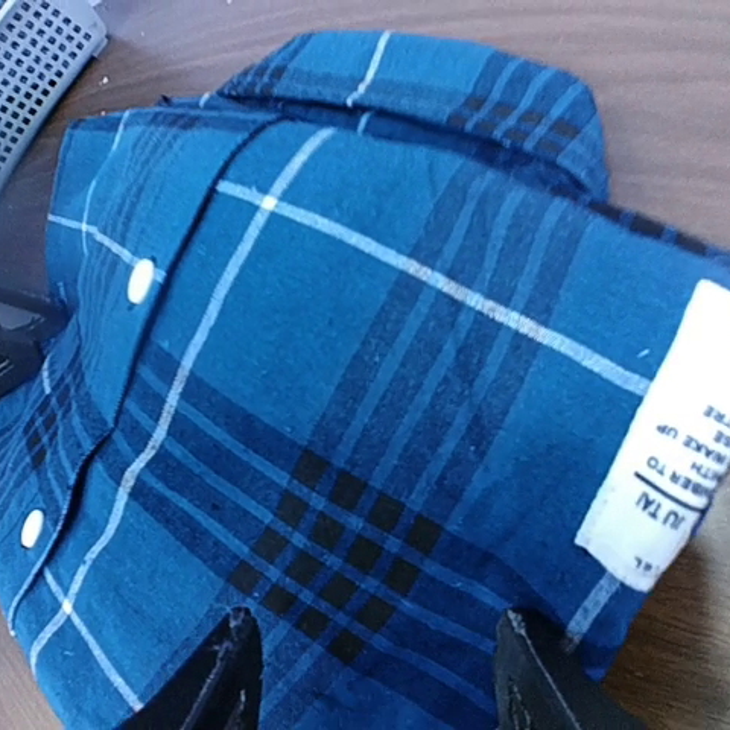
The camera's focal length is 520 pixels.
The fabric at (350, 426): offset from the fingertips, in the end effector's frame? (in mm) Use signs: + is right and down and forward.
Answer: [-6, -32, 30]
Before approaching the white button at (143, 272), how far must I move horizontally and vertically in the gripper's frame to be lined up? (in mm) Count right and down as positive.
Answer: [-64, -57]
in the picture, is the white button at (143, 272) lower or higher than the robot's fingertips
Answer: higher
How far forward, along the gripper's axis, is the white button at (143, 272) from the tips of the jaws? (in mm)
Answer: 67
